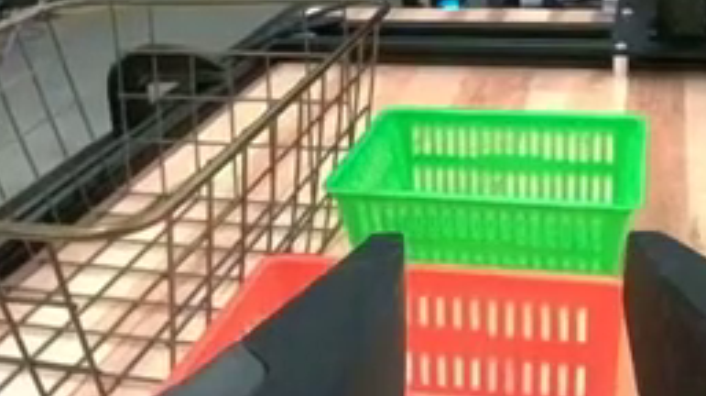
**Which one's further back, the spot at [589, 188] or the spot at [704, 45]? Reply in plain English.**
My answer is the spot at [704, 45].

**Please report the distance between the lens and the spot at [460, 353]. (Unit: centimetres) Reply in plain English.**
Somewhere near 36.5 centimeters.

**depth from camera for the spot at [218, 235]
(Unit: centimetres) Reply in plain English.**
That's 53.1 centimeters.

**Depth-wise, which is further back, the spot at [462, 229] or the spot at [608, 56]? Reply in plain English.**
The spot at [608, 56].

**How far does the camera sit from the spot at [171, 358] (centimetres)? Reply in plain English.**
The spot at [171, 358] sits about 41.4 centimeters away.

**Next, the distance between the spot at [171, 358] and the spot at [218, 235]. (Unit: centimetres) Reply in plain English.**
I'd say 12.8 centimeters.

